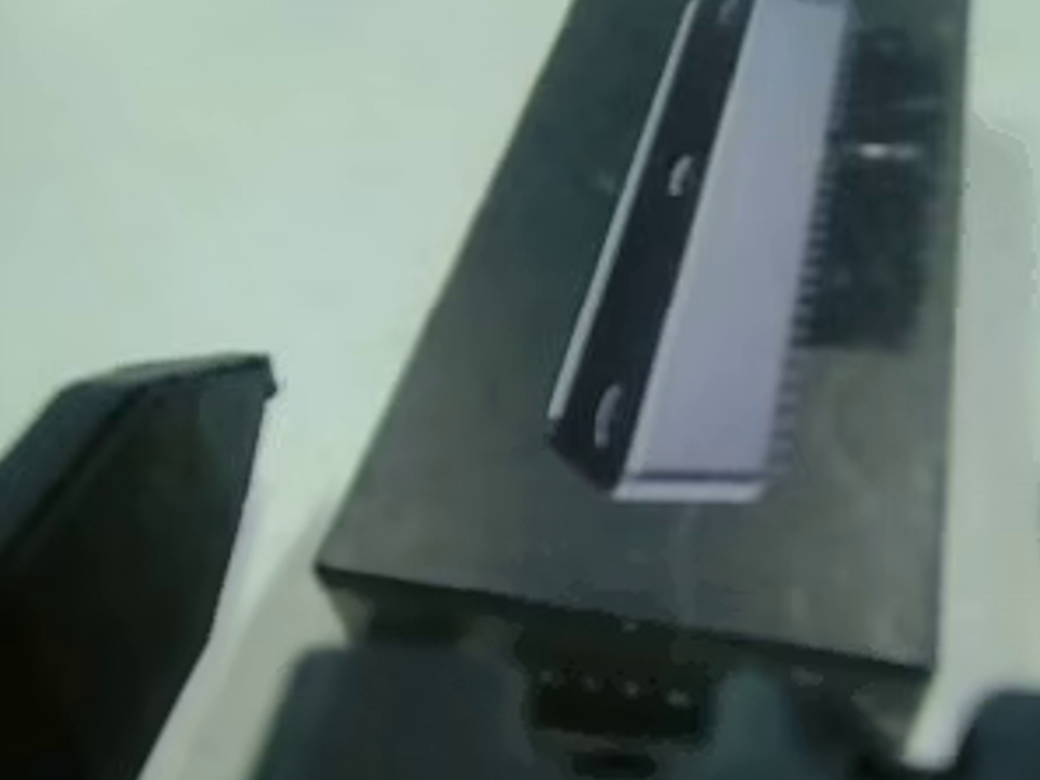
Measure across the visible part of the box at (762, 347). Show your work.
True size ≈ 4.9 cm
Opposite edges: (426, 326), (950, 360)
Size in the image = sqrt((950 - 426)^2 + (360 - 326)^2) = 525 px
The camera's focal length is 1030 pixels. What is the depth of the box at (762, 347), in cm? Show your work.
Distance from the camera = focal length * true size / size in the image = 1030 * 4.9 / 525 = 9.6 cm
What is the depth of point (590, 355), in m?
0.096
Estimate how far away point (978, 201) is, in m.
0.147
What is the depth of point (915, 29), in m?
0.128
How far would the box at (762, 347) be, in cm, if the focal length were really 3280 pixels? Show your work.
Distance from the camera = focal length * true size / size in the image = 3280 * 4.9 / 525 = 30.6 cm
